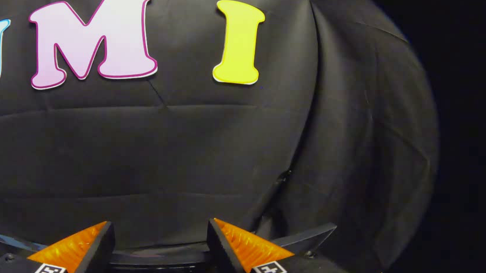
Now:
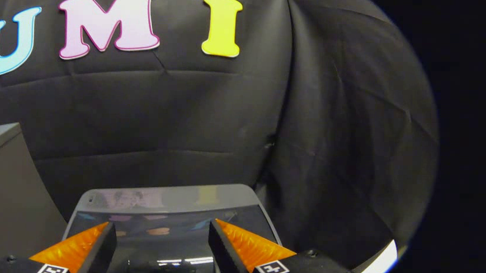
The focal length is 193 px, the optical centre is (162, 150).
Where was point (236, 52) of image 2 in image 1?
[254, 78]
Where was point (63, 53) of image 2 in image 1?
[35, 82]
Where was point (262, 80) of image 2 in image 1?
[282, 112]
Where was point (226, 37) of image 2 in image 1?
[243, 59]
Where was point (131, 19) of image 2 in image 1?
[119, 34]
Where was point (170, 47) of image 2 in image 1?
[171, 74]
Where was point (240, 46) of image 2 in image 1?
[259, 70]
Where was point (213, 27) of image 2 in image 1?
[229, 45]
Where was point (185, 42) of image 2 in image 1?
[191, 65]
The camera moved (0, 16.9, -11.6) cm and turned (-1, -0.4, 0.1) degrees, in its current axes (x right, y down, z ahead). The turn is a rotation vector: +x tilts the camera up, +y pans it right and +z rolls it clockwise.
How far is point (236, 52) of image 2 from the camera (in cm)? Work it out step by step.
Same point in image 1: (254, 78)
Lens distortion: too large to triangulate
Depth ~ 60.3 cm
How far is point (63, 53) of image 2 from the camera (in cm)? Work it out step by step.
Same point in image 1: (35, 82)
Lens distortion: too large to triangulate
Depth ~ 55.0 cm
